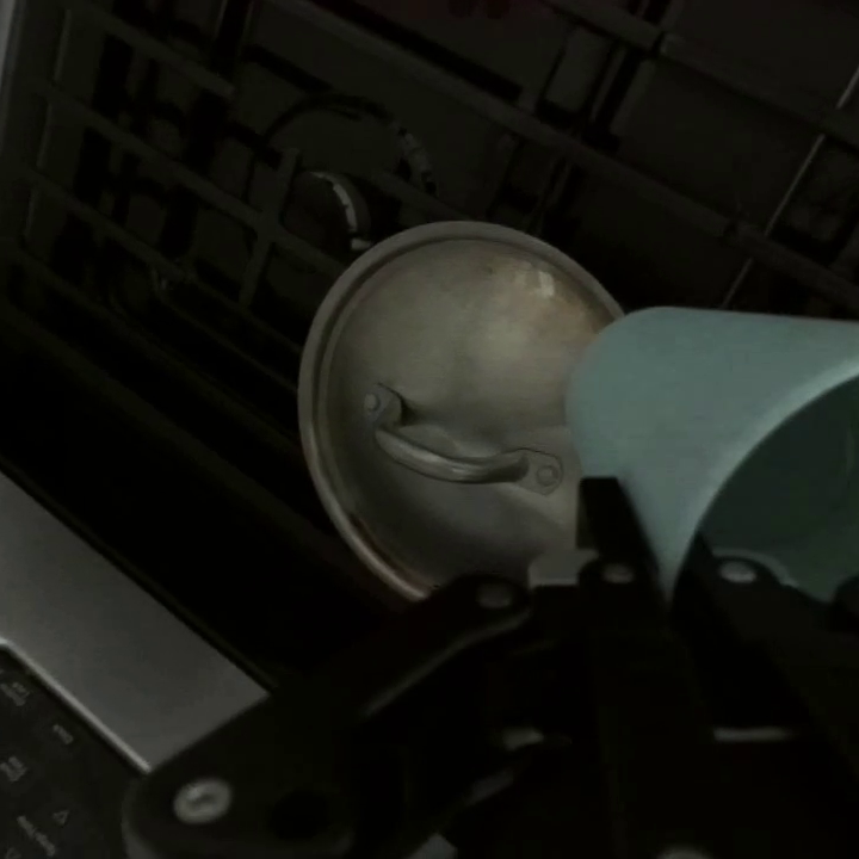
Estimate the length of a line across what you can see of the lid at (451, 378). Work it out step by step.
Actual span: about 19.4 cm
Edge pixels: (404, 595), (486, 223)
Span in the image = sqrt((486 - 404)^2 + (595 - 223)^2) = 381 px
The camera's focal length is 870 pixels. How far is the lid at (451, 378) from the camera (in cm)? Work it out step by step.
Distance from the camera = focal length * actual span / span in the image = 870 * 19.4 / 381 = 44.3 cm
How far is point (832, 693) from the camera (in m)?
0.093
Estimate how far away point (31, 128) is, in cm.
56.0
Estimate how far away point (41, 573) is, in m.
0.458
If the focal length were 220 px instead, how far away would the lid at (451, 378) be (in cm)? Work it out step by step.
Distance from the camera = focal length * actual span / span in the image = 220 * 19.4 / 381 = 11.2 cm
